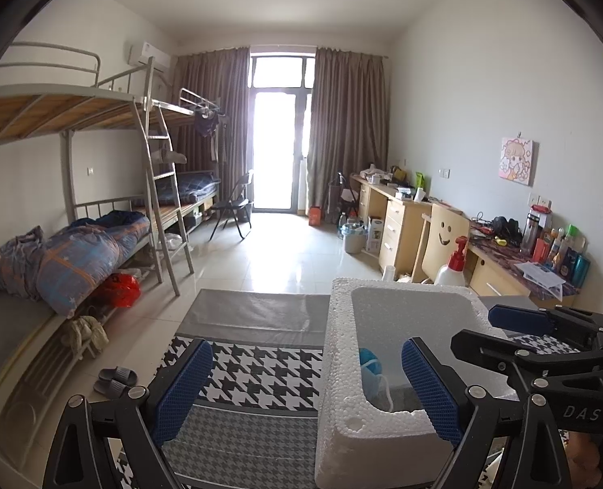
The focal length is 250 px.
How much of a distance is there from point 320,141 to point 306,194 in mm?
858

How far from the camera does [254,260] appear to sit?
2.339 m

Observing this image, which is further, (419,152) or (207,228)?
(207,228)

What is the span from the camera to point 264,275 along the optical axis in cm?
209.6

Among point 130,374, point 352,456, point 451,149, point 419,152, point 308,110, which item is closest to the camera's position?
point 352,456

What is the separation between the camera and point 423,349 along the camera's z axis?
88 mm

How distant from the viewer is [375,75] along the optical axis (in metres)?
3.039

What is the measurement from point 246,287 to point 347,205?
5.933 ft

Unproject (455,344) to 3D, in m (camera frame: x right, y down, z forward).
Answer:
(0.088, 0.055, 0.114)

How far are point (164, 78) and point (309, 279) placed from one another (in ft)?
11.780

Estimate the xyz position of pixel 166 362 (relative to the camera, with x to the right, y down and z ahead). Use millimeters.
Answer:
(-208, 174, 308)

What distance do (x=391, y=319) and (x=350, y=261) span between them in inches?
87.63

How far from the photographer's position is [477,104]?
4.519ft

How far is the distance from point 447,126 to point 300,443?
99.54 inches

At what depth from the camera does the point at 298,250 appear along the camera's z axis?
2632 millimetres

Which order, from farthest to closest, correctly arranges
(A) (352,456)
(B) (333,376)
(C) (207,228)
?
(C) (207,228)
(B) (333,376)
(A) (352,456)

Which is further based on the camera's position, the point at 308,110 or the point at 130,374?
the point at 308,110

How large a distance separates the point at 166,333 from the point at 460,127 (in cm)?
273.2

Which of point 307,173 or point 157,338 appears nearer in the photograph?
point 157,338

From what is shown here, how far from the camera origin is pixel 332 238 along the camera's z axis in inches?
119.24

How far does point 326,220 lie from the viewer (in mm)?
3481

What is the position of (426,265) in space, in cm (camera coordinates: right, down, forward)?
(73.9, 11.0, 134.1)

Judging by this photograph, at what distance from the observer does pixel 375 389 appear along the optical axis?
193 mm
